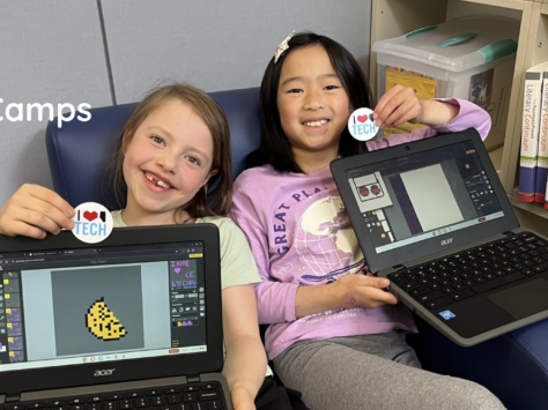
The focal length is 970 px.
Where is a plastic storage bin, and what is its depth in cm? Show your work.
Position in the image: (454, 65)
Opposite edges: (377, 62), (512, 67)
Apparent size = √((512 − 377)² + (67 − 62)²) = 135 px
Actual size ≈ 24.6 cm
Distance from the camera = focal length × actual size / apparent size = 970 × 24.6 / 135 = 176.8 cm
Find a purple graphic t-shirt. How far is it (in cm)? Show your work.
Position in the image: (316, 243)
Opposite edges: (267, 351), (450, 99)
Apparent size = √((450 − 267)² + (351 − 99)²) = 311 px
Actual size ≈ 49.5 cm
Distance from the camera = focal length × actual size / apparent size = 970 × 49.5 / 311 = 154.4 cm
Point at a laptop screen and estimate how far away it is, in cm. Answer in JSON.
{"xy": [95, 305], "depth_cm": 125.7}
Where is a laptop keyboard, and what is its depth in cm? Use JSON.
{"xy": [480, 269], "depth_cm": 143.9}
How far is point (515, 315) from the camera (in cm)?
135.0
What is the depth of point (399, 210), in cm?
147.4
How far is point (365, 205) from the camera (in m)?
1.46
